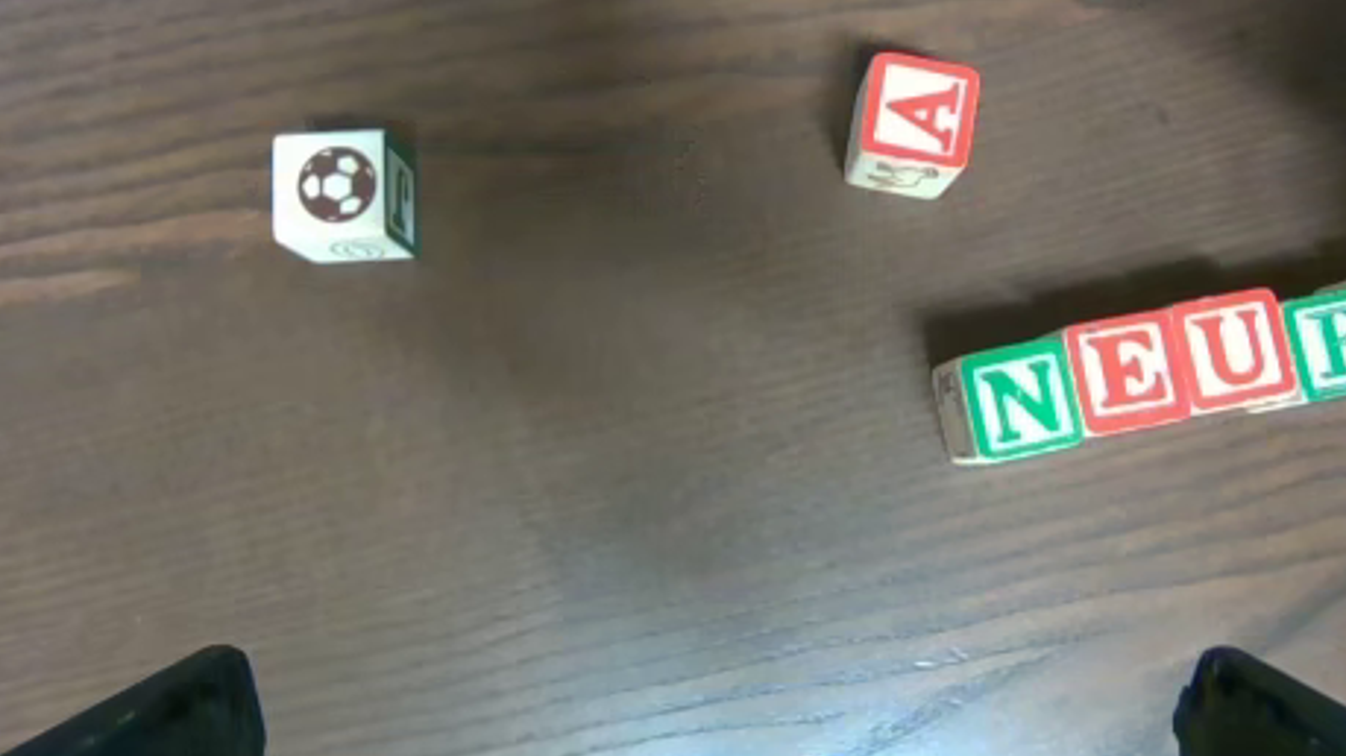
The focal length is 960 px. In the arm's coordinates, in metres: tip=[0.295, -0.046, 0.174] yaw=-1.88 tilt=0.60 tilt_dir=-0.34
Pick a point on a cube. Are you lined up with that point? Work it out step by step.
Cube: pixel (341, 174)
Where the gripper would land if lowered straight down: (692, 579)
Error right in the picture ≈ -0.095 m
Error up in the picture ≈ 0.107 m
Picture right, in the arm's axes = (cos(yaw), sin(yaw)) = (cos(-1.88), sin(-1.88)) = (-0.304, -0.953)
Picture up, in the arm's axes = (-sin(yaw), cos(yaw)) = (0.953, -0.304)
Move = error right × picture right + error up × picture up = -0.095 × (-0.304, -0.953) + 0.107 × (0.953, -0.304) = (0.131, 0.058) m
New position = tip + move = (0.295, -0.046) + (0.131, 0.058) = (0.426, 0.012) m
Length of the move = √(0.131² + 0.058²) = 0.143 m
Lined up (within 0.02 m)? 0.143 ≥ 0.02, so no
